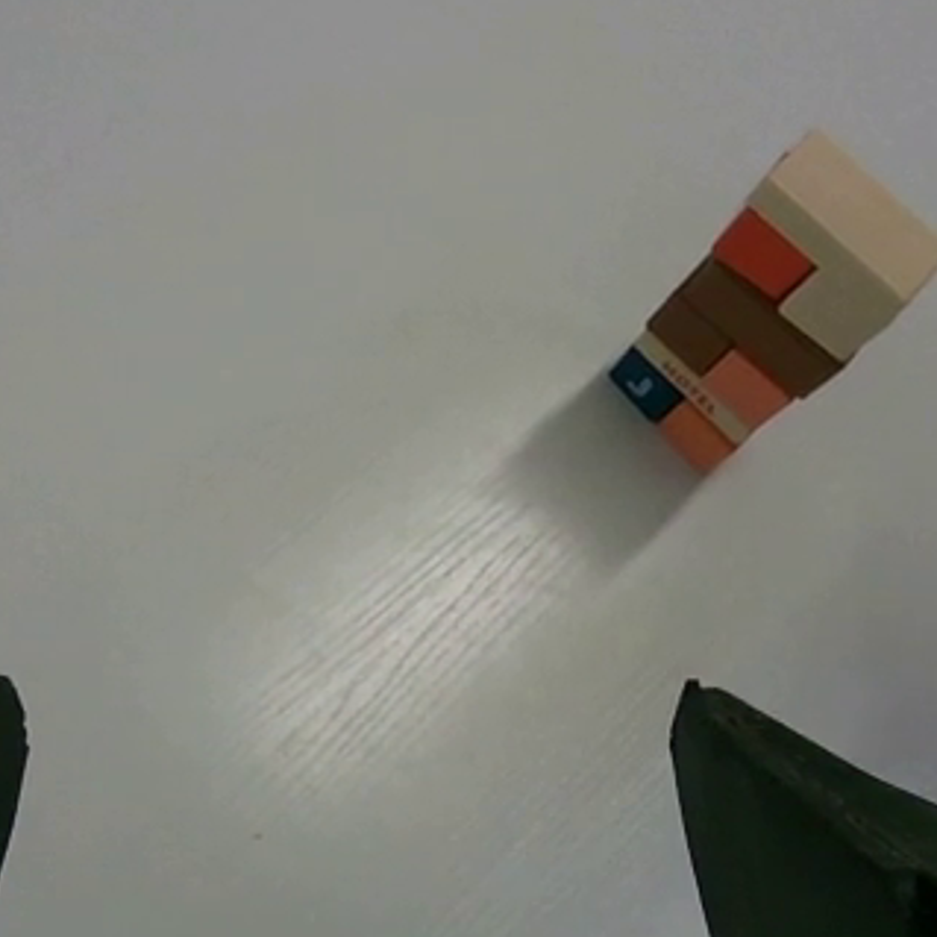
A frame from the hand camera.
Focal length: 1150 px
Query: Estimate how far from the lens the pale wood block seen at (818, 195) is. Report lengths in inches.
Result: That's 14.2 inches.
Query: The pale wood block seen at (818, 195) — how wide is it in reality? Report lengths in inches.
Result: I'd estimate 1.2 inches.
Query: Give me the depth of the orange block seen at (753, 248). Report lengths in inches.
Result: Its depth is about 15.3 inches.
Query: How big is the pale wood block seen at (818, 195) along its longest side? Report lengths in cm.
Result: It's about 5.9 centimeters long.
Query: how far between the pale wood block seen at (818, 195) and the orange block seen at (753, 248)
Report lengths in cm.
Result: Somewhere around 3.1 centimeters.
